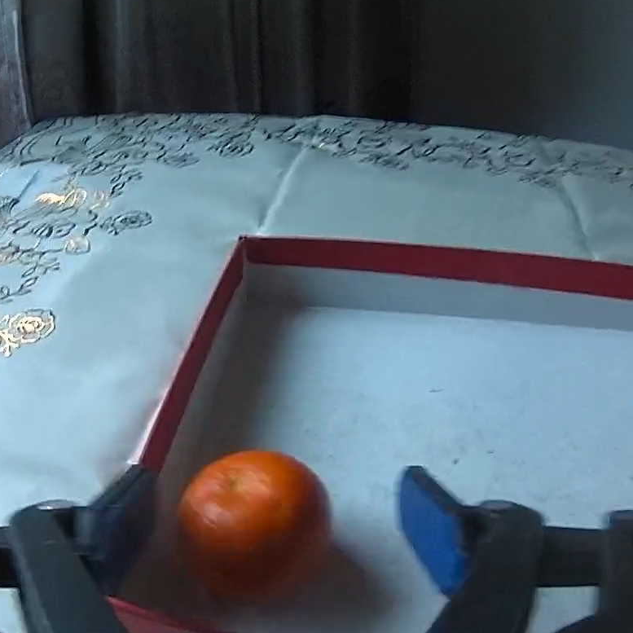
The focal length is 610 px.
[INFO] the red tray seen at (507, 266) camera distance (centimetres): 27
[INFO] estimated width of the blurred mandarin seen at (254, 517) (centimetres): 4
